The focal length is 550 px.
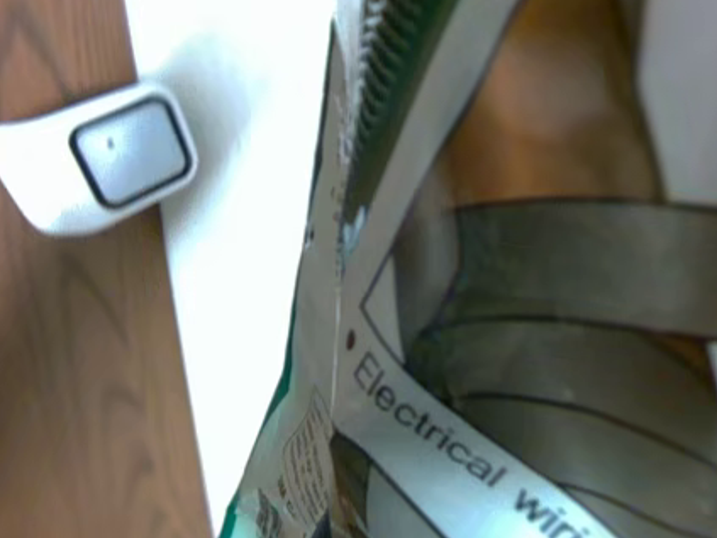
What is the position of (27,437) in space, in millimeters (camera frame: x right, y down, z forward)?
(-277, 142, 486)

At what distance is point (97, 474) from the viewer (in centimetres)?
55.2

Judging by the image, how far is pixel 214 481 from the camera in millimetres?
677

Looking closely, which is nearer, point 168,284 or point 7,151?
point 7,151

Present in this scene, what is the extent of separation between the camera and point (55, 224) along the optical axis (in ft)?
1.410

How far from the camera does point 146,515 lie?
0.615 metres

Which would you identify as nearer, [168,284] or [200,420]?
[168,284]

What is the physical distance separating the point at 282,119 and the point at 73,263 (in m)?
0.223

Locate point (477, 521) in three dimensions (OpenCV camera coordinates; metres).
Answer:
(0.014, 0.029, 0.062)

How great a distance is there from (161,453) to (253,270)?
248 mm

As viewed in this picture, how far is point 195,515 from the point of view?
687 mm

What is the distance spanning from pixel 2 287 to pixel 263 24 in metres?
0.291

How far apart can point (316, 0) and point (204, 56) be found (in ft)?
0.398

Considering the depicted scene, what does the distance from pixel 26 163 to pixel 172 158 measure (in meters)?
0.105

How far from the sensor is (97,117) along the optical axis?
1.384 feet

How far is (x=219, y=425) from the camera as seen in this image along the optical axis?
2.087ft

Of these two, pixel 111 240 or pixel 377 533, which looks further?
pixel 111 240

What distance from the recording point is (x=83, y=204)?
43.3 centimetres

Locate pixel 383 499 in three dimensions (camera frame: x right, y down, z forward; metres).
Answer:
(0.003, 0.029, 0.069)

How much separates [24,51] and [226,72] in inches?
5.82

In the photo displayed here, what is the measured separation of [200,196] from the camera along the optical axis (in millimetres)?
538

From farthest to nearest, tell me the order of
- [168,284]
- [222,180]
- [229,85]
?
[168,284] → [222,180] → [229,85]

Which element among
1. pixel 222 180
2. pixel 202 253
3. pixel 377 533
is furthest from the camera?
pixel 202 253
